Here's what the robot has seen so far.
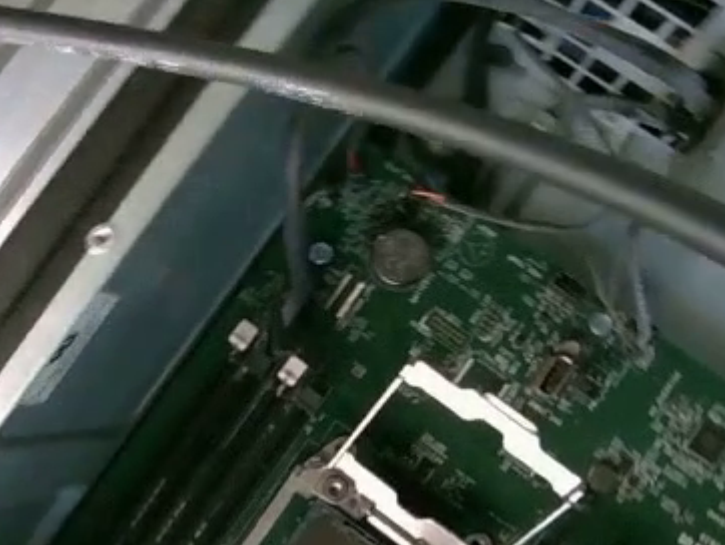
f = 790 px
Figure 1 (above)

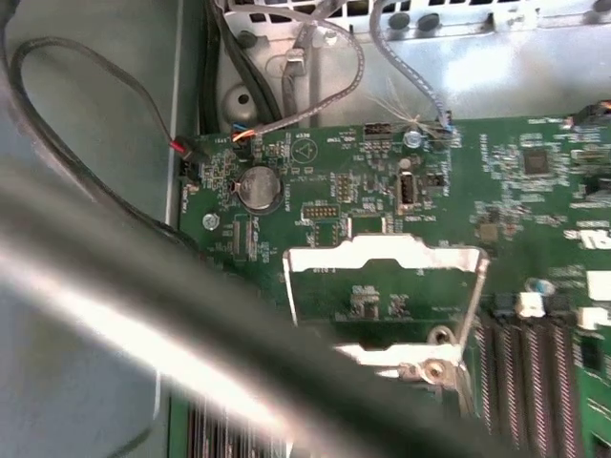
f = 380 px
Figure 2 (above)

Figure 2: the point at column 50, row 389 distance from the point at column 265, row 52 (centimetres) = 18
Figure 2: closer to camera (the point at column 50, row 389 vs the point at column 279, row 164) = point at column 50, row 389
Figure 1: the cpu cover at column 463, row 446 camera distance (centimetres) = 28
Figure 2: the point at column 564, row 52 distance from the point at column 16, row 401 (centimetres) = 26
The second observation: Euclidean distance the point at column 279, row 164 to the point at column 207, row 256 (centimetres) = 5
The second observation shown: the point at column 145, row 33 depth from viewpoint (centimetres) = 16
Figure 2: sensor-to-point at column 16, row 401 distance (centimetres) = 9
